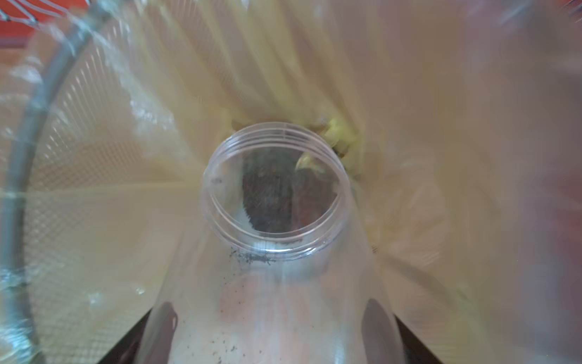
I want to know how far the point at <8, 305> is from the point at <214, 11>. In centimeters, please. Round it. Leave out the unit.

17

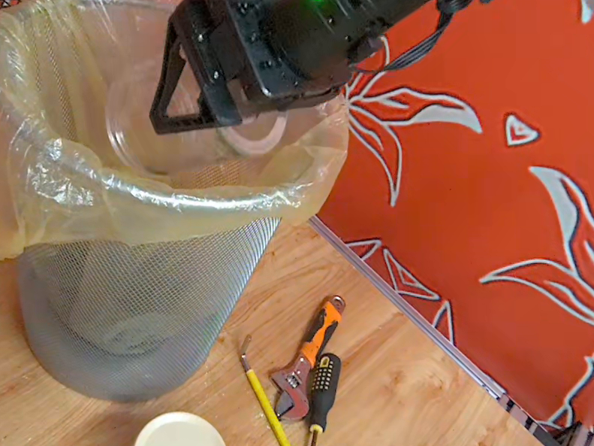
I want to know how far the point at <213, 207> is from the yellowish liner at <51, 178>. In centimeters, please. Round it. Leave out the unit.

10

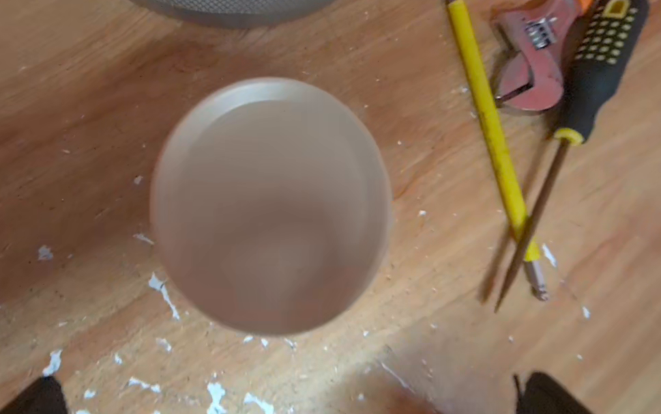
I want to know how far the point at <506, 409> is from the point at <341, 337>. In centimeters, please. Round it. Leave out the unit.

9

